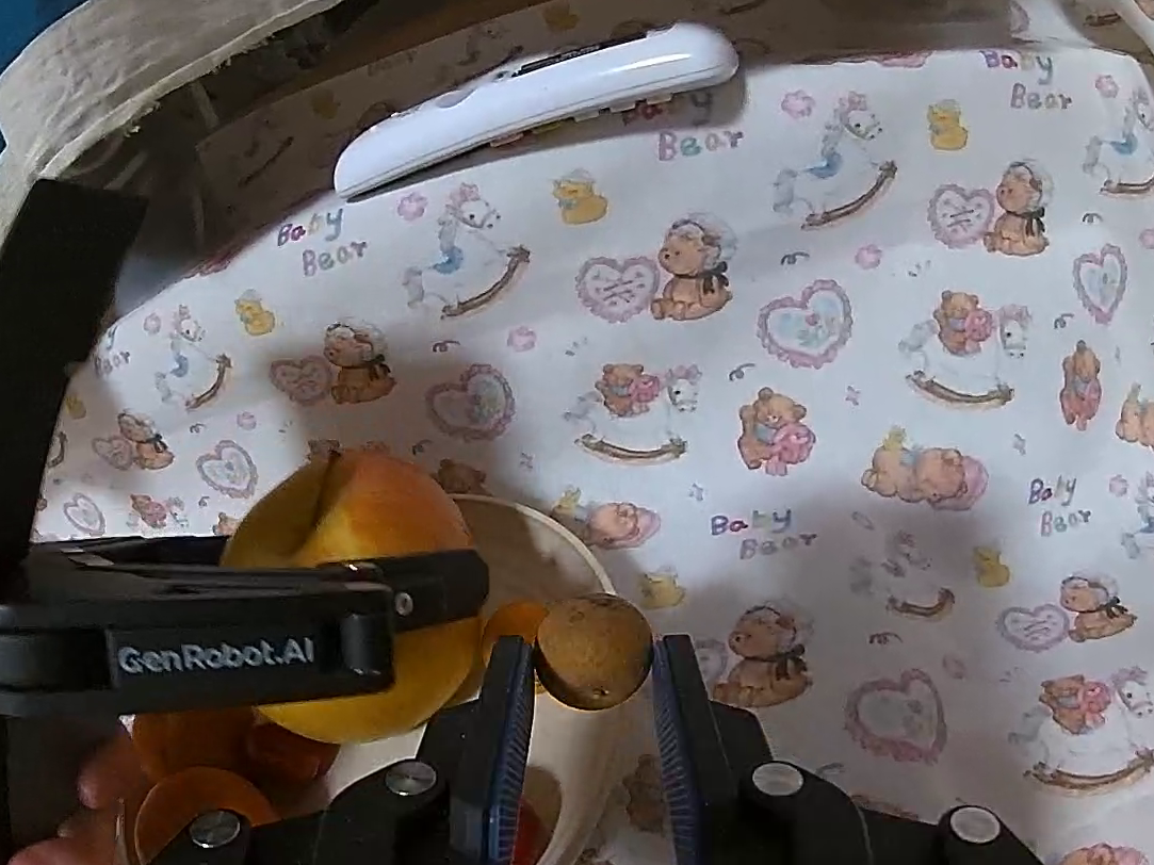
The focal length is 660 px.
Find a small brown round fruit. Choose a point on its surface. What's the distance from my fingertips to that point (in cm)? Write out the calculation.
Where the fingertips would meet: pixel (597, 664), depth ≈ 12.9 cm
Small brown round fruit: pixel (592, 651), depth ≈ 11.3 cm
Forward = object depth - fingertip depth = 11.3 - 12.9 = -1.6 cm
Right of the fingertips ≈ -0.1 cm
Down from the fingertips ≈ -0.7 cm
Distance = √(forward² + right² + down²) = √((-1.6)² + (-0.1)² + (-0.7)²) = 1.7 cm
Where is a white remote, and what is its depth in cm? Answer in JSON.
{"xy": [539, 100], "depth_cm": 17.2}
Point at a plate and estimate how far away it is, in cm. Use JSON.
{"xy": [582, 555], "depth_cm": 20.6}
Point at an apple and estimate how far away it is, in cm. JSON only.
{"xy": [369, 512], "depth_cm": 16.8}
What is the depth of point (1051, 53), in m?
0.15
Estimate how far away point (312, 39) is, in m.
0.29
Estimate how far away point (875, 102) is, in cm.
17.3
